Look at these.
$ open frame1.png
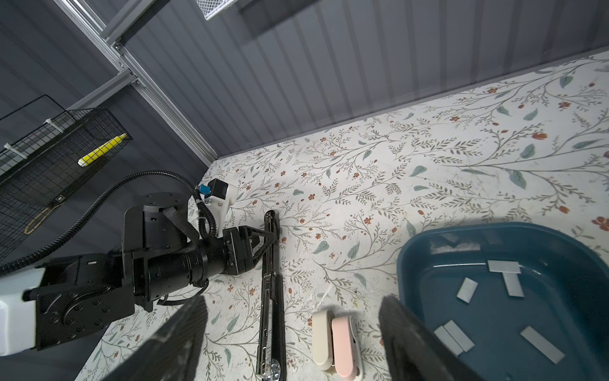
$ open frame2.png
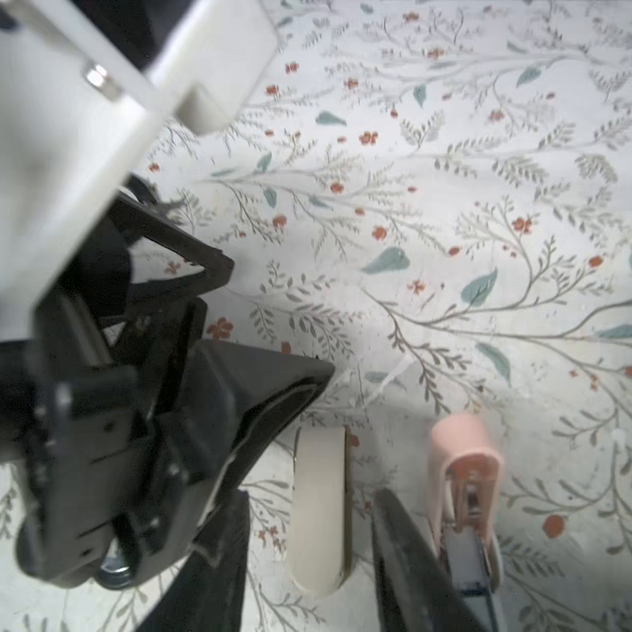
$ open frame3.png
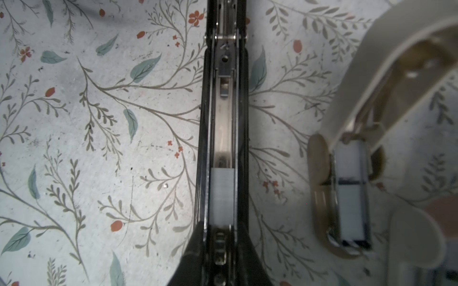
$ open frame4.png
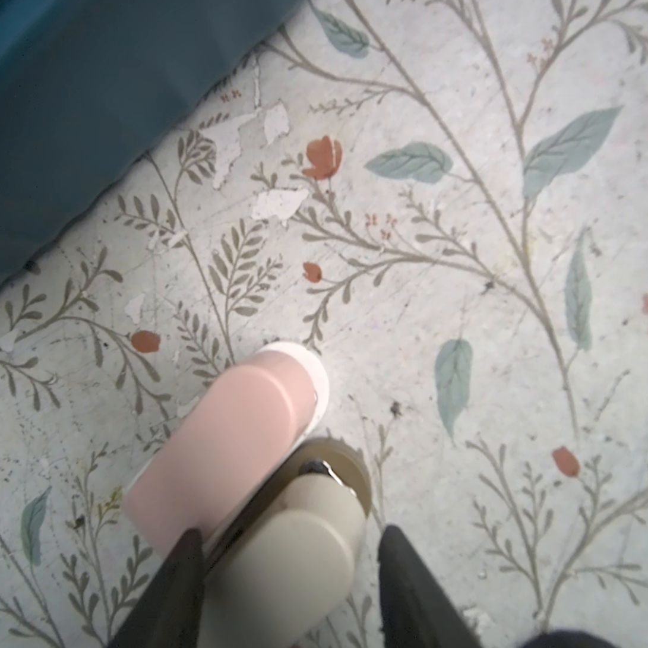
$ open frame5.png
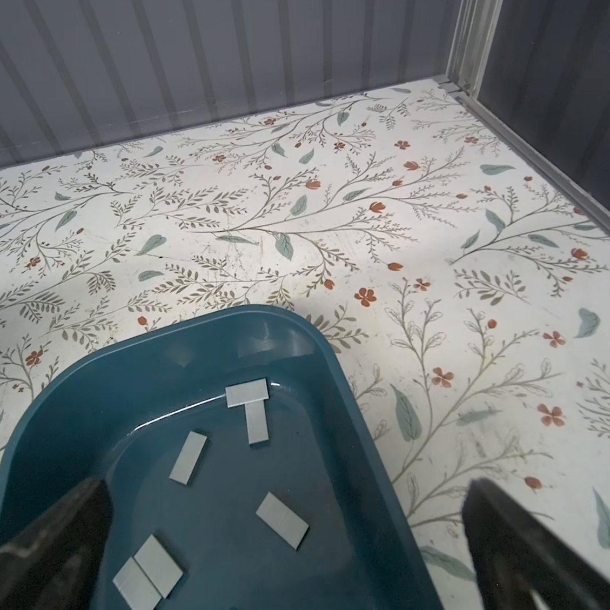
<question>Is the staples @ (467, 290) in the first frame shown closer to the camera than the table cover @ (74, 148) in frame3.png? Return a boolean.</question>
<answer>False</answer>
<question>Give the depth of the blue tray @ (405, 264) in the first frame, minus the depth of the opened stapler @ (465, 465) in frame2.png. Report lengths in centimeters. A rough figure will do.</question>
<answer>14 cm.</answer>
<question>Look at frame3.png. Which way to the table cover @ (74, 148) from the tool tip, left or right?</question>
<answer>Left.</answer>
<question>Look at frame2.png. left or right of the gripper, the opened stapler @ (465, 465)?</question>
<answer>Right.</answer>
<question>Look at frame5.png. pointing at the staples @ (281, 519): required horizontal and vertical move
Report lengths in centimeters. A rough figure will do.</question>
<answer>Left: 0 cm and down: 10 cm.</answer>
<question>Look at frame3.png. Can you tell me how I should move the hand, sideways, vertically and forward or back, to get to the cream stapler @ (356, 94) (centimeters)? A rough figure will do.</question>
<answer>Right: 5 cm, up: 7 cm and back: 0 cm.</answer>
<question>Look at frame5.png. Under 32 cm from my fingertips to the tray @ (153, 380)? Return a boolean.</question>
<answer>True</answer>
